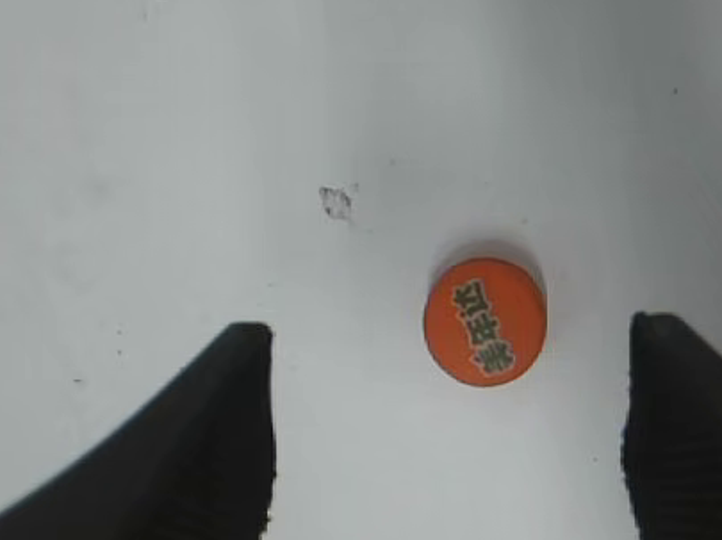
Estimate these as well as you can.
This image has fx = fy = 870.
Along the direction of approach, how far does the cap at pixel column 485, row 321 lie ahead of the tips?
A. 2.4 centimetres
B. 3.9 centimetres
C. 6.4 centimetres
C. 6.4 centimetres
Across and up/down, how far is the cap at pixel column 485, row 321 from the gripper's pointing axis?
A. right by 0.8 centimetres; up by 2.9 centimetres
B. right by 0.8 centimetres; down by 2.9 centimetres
B. right by 0.8 centimetres; down by 2.9 centimetres
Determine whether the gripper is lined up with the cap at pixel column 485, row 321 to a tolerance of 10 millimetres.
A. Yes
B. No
B. No
